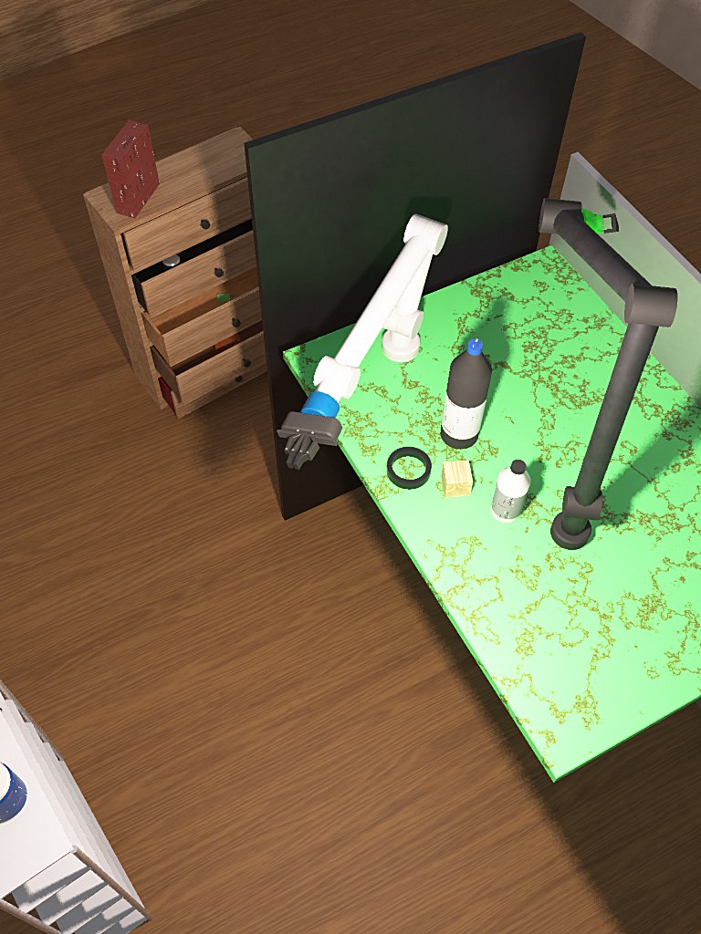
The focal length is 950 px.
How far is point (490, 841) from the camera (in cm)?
257.4
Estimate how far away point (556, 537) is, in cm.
200.1
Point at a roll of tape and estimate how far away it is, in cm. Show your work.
Pixel: (406, 482)
Edge pixels: (387, 465), (430, 471)
Apparent span = sqrt((430 - 387)^2 + (471 - 465)^2) = 43 px
Actual span ≈ 9.4 cm
Depth = focal length * actual span / apparent span = 950 * 9.4 / 43 = 207.7 cm
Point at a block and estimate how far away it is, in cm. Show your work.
Pixel: (456, 478)
Edge pixels: (455, 462), (458, 495)
Apparent span = sqrt((458 - 455)^2 + (495 - 462)^2) = 33 px
Actual span ≈ 7.3 cm
Depth = focal length * actual span / apparent span = 950 * 7.3 / 33 = 210.2 cm
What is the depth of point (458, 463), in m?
2.06
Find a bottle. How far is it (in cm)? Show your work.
Pixel: (510, 492)
Edge pixels: (495, 486), (526, 494)
Apparent span = sqrt((526 - 495)^2 + (494 - 486)^2) = 32 px
Actual span ≈ 6.5 cm
Depth = focal length * actual span / apparent span = 950 * 6.5 / 32 = 193.0 cm
